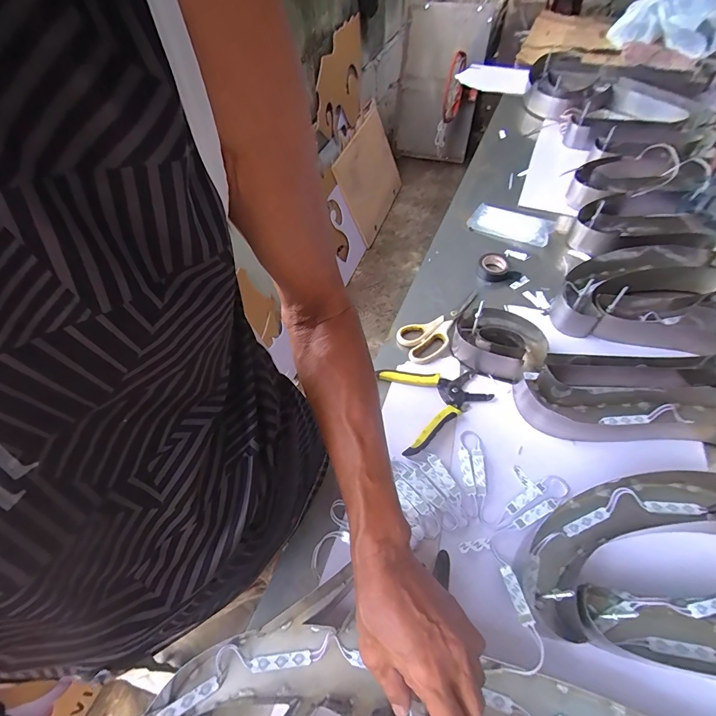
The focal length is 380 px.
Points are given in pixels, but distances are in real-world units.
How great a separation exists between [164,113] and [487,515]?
47.9cm

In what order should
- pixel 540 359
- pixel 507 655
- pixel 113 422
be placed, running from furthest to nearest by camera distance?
1. pixel 540 359
2. pixel 507 655
3. pixel 113 422

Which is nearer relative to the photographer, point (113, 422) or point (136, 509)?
point (113, 422)

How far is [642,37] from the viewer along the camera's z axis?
1354 millimetres

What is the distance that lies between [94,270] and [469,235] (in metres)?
0.768

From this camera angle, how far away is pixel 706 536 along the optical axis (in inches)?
17.25

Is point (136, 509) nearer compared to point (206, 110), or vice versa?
point (206, 110)

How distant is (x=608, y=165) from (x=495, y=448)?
0.772 meters

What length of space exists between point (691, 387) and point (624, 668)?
0.364 metres

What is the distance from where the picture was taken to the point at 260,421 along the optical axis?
0.288m

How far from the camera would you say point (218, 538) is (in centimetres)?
26.7

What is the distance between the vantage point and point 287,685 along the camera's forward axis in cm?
37.8

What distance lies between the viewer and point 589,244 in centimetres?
74.0

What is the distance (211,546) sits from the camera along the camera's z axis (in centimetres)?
26.4

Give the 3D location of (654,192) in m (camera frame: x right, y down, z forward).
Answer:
(0.622, -0.347, 0.804)

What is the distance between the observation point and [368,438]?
1.142 ft

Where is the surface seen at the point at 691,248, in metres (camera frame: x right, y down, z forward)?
(0.580, -0.190, 0.665)

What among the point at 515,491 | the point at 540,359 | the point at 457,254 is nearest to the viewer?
the point at 515,491

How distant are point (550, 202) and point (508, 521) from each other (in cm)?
81.4

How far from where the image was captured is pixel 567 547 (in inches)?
17.30

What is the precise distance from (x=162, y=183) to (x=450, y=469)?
1.456ft

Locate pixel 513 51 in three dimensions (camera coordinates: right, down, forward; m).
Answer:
(0.900, -1.776, 2.222)

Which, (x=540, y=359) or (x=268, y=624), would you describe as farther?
(x=540, y=359)
